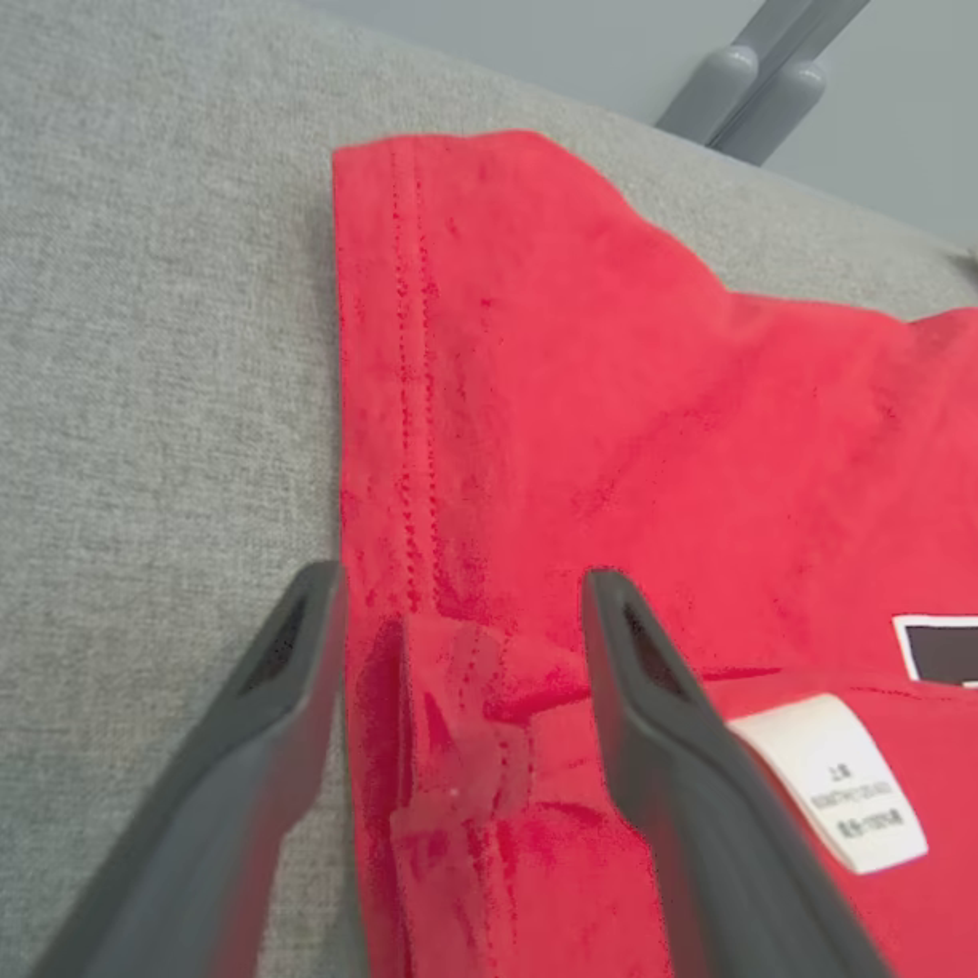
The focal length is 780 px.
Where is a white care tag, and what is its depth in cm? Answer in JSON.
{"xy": [878, 812], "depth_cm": 14.9}
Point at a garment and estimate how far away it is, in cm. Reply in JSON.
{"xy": [898, 505], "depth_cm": 19.5}
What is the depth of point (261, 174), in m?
0.161
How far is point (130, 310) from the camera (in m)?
0.140
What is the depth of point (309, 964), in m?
0.119
